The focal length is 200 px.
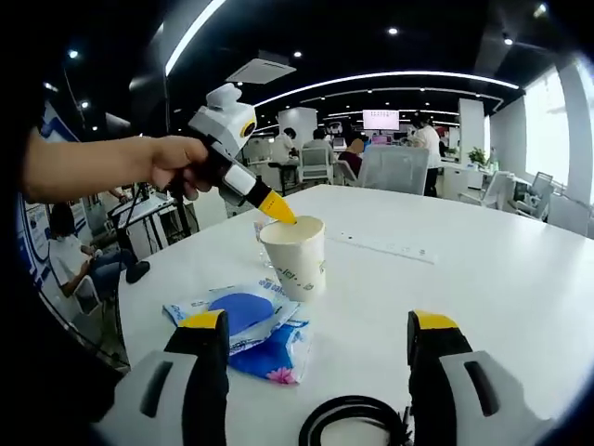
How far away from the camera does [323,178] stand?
2956mm

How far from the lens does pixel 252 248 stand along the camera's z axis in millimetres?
529

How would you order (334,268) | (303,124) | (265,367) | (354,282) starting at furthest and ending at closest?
(303,124) > (334,268) > (354,282) > (265,367)

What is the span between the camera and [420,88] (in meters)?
3.467

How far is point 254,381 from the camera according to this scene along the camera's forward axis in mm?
188

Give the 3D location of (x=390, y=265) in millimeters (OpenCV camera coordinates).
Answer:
(171, 85, 409)

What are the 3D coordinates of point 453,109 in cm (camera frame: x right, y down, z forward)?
(400.8, -337.1, 378.8)

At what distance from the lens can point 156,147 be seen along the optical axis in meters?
0.156

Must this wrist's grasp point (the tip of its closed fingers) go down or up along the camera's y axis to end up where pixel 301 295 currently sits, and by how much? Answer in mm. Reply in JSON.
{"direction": "down", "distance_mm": 22}

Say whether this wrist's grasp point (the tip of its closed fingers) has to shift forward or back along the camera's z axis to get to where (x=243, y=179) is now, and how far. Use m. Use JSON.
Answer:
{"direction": "forward", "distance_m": 0.060}

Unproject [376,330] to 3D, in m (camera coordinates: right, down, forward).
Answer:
(0.095, 0.157, 0.258)

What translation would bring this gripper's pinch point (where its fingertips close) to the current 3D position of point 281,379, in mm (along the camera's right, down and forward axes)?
(-50, 131, 57)

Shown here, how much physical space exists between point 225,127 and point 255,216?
62.0 cm

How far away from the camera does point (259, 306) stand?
0.942 feet

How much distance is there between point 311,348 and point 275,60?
3.797 metres

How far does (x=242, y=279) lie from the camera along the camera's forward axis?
0.400 metres

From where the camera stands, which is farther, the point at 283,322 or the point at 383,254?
the point at 383,254

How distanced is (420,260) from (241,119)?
0.446 meters

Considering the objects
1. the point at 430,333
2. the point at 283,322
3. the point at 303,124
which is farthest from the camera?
the point at 303,124

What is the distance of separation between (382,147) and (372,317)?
1.121m

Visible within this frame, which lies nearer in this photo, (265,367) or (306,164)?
(265,367)

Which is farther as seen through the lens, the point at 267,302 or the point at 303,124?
the point at 303,124

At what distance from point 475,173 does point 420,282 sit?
3.057m

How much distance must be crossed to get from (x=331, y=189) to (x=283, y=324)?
92.7 centimetres

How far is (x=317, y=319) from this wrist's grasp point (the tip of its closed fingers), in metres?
0.189

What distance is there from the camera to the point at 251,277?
16.02 inches

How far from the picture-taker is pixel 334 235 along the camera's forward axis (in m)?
0.565
